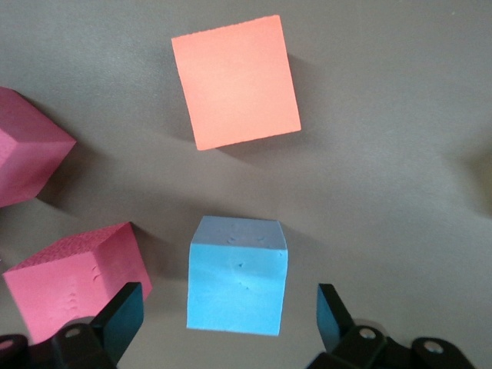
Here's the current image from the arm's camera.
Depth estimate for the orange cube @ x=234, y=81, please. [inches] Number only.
6.3
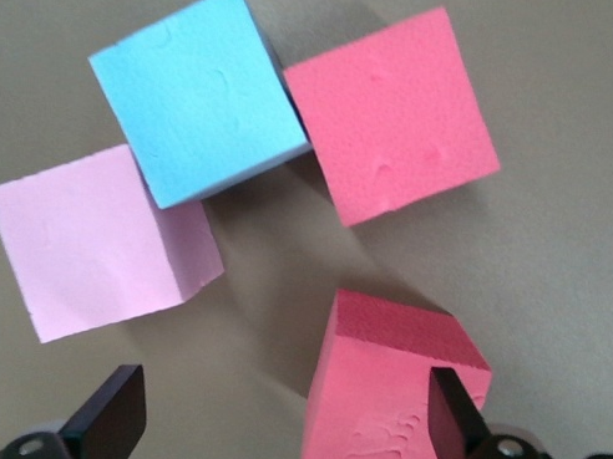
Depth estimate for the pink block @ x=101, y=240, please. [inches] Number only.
7.0
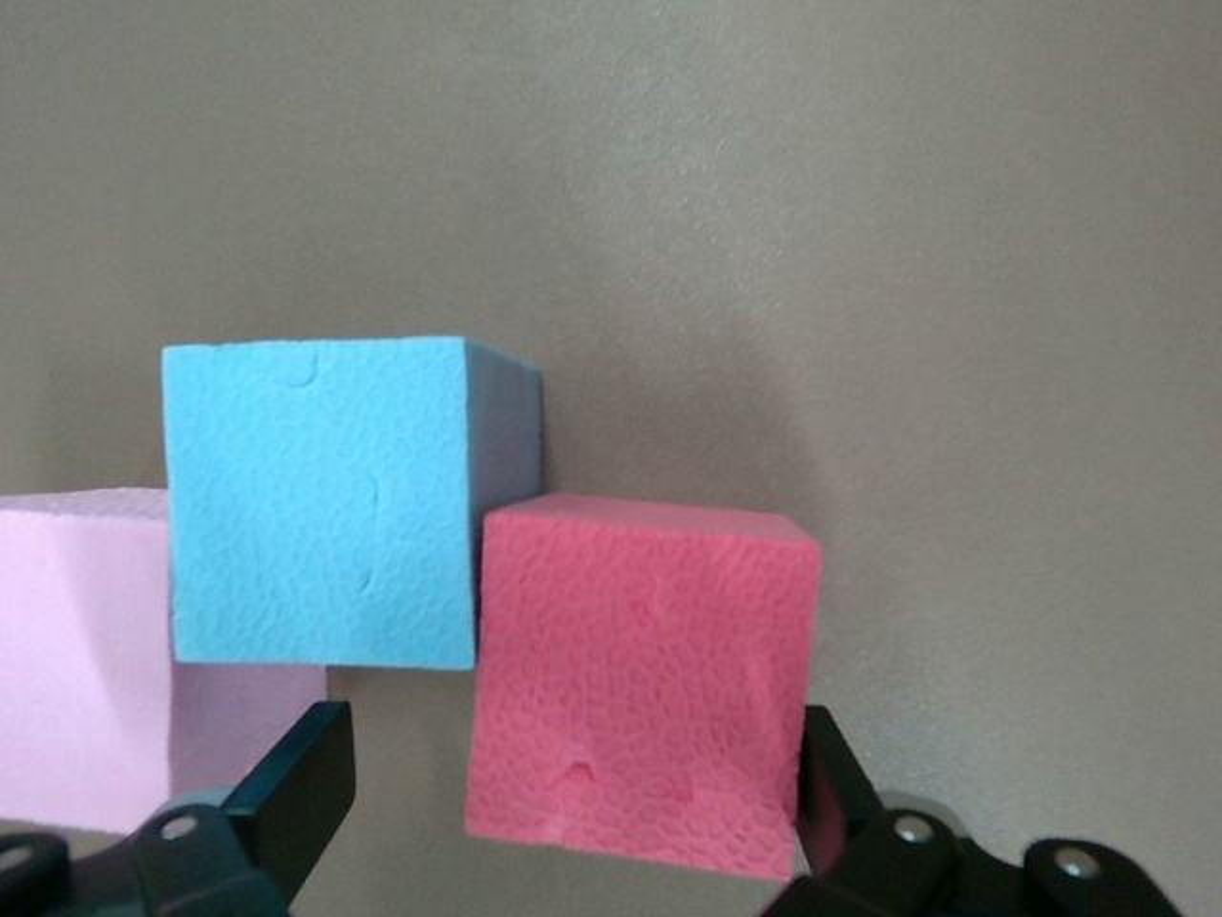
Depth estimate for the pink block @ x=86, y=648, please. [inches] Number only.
5.7
